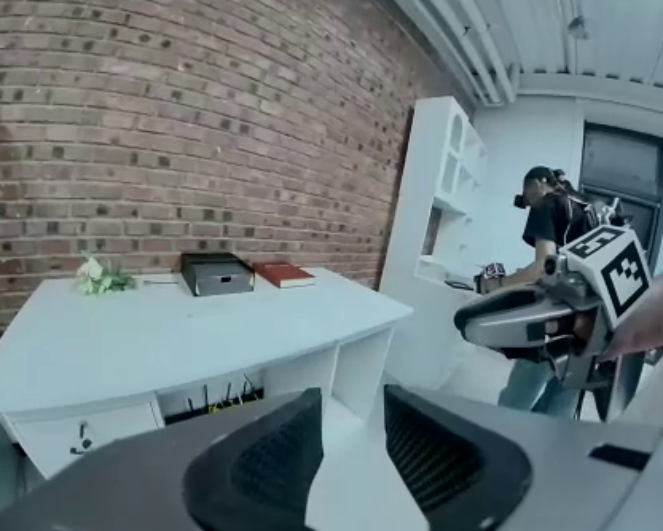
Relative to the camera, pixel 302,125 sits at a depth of 1.016 meters.
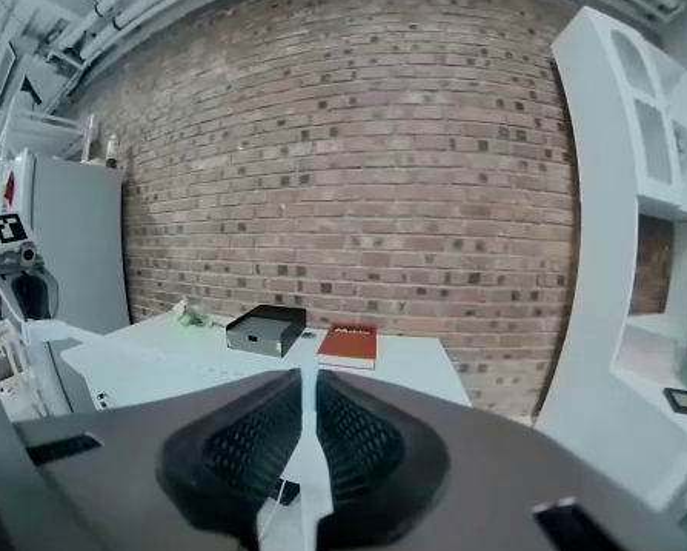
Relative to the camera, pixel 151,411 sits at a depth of 0.051 meters.
